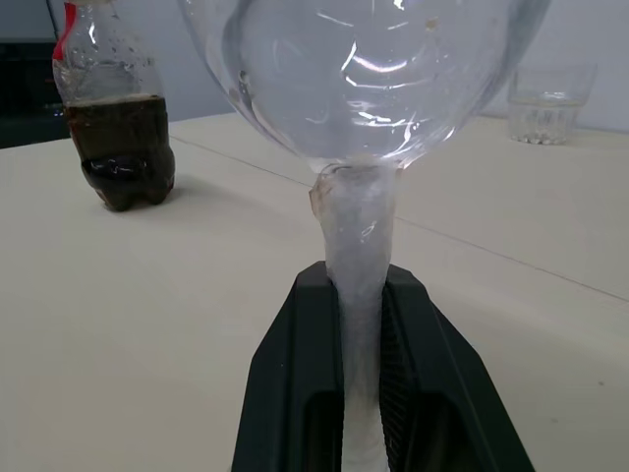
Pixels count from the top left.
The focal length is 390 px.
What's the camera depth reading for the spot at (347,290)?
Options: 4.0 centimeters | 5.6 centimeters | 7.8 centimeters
7.8 centimeters
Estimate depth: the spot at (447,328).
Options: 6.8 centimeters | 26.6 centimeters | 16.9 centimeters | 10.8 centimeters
6.8 centimeters
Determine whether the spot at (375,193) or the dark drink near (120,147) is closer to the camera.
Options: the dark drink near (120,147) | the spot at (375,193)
the spot at (375,193)
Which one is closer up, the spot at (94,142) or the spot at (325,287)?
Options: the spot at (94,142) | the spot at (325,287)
the spot at (325,287)
